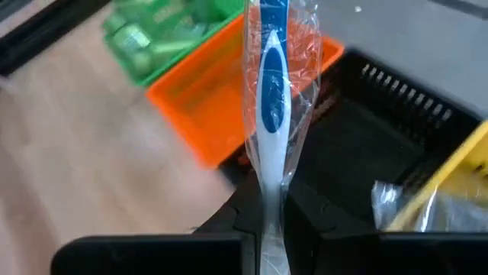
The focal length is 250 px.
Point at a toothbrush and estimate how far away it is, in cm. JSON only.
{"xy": [273, 95], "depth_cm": 8.2}
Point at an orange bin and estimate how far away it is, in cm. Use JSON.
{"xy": [195, 94], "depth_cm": 27.3}
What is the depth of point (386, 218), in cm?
14.2
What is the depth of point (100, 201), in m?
0.260
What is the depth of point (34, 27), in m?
0.425
